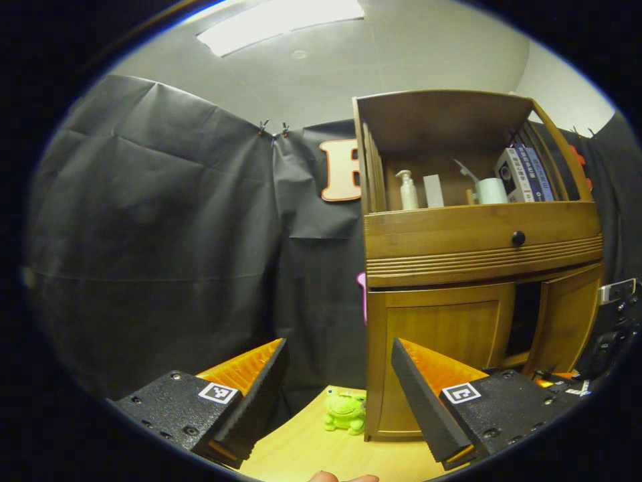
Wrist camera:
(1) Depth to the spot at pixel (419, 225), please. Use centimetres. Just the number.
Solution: 33
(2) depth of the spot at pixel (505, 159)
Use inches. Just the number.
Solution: 17
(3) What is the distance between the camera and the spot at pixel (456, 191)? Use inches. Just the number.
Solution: 24
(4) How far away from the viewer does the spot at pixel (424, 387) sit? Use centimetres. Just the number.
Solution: 7
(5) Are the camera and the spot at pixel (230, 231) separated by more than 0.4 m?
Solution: yes
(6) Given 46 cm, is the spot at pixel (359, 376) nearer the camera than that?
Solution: no
